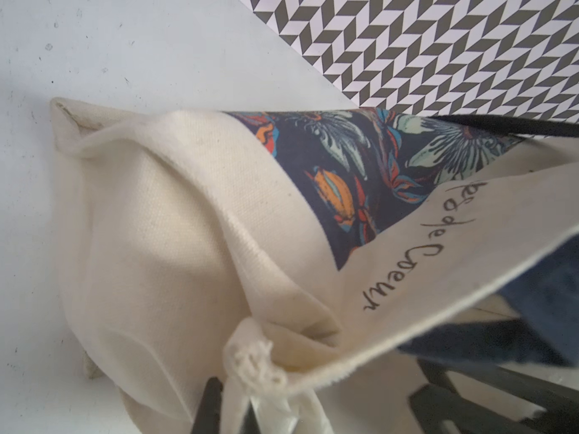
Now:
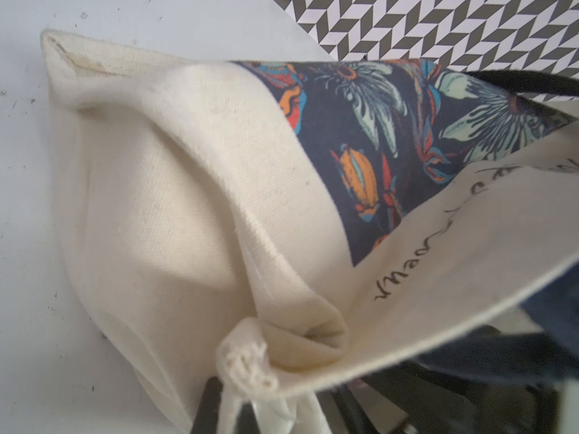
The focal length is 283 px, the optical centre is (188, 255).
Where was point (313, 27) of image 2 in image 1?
[296, 38]
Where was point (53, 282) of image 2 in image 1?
[7, 328]
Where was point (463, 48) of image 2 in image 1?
[445, 58]
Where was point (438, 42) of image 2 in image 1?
[419, 51]
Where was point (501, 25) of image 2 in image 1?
[481, 35]
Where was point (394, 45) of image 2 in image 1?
[376, 55]
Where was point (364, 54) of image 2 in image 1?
[346, 63]
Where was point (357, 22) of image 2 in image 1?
[340, 33]
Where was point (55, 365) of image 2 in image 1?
[8, 420]
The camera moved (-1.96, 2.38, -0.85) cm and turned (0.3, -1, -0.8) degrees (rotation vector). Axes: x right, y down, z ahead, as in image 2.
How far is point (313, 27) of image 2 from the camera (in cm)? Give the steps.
In image 1: (296, 38)
Lens distortion: small, but non-square pixels can throw off triangulation
Estimated depth ≈ 42.7 cm
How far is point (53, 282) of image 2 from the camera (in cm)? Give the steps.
In image 1: (7, 328)
Lens distortion: small
Corrected for the turn = (7, 328) rotated by (-0.3, 1, 0.8) degrees = (13, 326)
Disparity in y = 326 - 282 = 44 px
Pixels from centre = 326 - 255 = 71 px
Depth = (focal length · move down - pixels from centre · move ahead) / disparity = (283 · 2.38 - 71 · (-0.85)) / 44 = (673.54 - (-60.35)) / 44 = 733.89 / 44 = 16.7 cm
